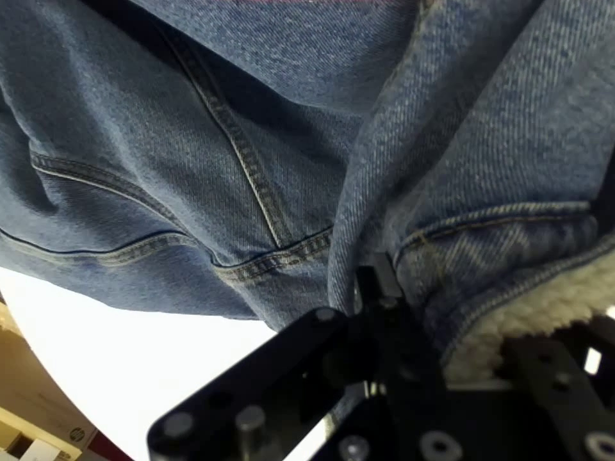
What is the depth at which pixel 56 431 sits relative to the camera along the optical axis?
1.64 m

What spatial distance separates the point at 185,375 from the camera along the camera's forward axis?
58.6 centimetres

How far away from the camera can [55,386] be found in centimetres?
172.8

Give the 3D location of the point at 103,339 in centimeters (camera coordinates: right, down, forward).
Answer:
(-27.5, 14.7, 59.7)

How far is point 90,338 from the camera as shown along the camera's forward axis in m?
0.60

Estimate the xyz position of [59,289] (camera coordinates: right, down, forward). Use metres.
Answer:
(-0.312, 0.075, 0.559)

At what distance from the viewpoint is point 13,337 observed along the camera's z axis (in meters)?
1.75

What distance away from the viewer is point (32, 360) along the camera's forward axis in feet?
5.71

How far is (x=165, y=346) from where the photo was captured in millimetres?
567

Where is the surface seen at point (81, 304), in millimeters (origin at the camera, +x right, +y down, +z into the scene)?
(-290, 95, 568)

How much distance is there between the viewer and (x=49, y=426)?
163.9 centimetres

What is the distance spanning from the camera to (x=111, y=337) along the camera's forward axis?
0.59m
